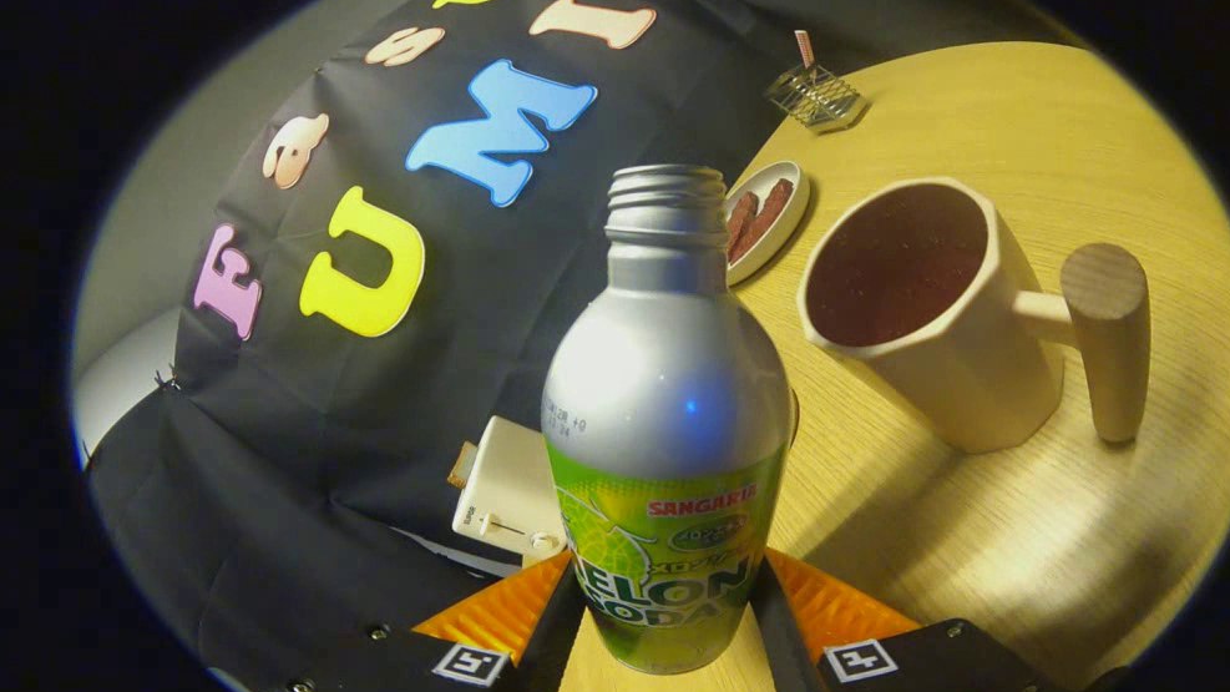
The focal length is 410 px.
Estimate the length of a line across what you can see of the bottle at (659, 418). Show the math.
Physical span ≈ 5.5 cm
Edges: (546, 443), (789, 391)
Span in pixels = sqrt((789 - 546)^2 + (443 - 391)^2) = 249 px
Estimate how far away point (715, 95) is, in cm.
56.0
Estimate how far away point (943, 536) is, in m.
0.135
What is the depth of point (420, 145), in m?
0.503
